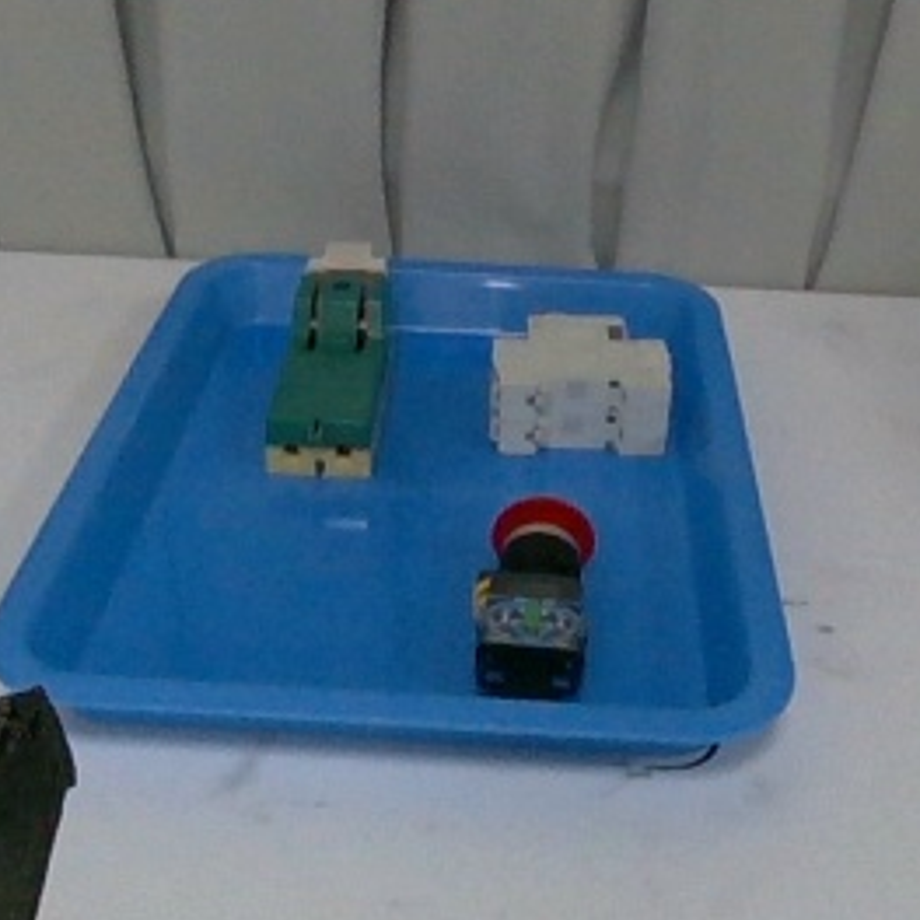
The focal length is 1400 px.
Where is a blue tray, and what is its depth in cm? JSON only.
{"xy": [208, 606], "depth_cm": 51.7}
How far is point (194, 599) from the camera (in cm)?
52.1
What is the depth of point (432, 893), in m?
0.413
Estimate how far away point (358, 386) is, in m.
0.595
